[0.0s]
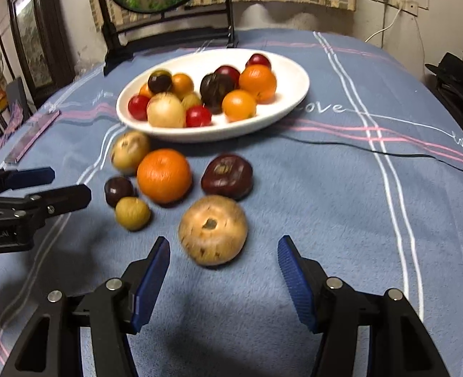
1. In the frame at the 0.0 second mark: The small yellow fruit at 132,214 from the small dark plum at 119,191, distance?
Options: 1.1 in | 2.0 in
1.1 in
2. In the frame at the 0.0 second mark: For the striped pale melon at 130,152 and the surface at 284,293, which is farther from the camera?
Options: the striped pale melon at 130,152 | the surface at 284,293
the striped pale melon at 130,152
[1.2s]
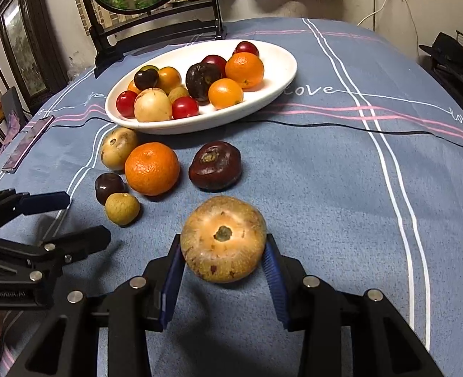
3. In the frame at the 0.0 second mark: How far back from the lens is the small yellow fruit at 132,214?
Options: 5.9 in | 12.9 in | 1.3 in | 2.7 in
5.9 in
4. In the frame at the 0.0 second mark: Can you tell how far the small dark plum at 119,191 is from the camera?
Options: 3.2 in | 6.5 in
6.5 in
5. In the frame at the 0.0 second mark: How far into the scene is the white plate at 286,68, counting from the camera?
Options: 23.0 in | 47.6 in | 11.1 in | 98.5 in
11.1 in
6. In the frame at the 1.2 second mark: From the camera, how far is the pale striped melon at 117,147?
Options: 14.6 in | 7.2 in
7.2 in
